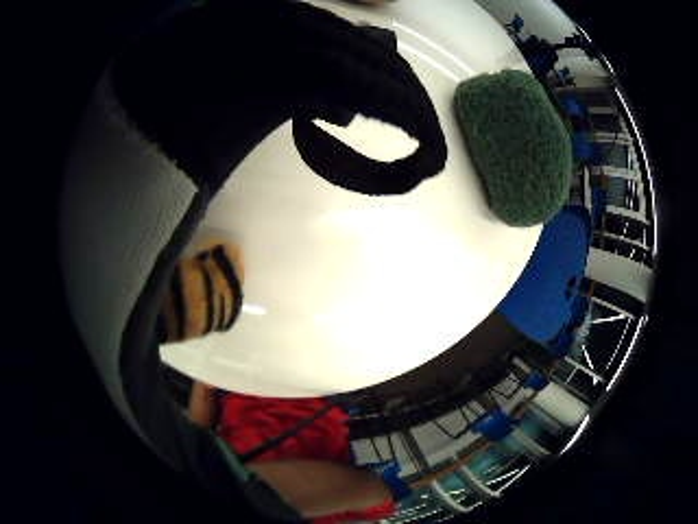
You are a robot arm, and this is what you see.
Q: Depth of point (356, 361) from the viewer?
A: Roughly 129 mm from the viewpoint.
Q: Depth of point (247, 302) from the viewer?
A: Roughly 95 mm from the viewpoint.
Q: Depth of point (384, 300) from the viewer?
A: Roughly 121 mm from the viewpoint.
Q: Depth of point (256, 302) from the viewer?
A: Roughly 96 mm from the viewpoint.
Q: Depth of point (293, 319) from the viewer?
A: Roughly 106 mm from the viewpoint.
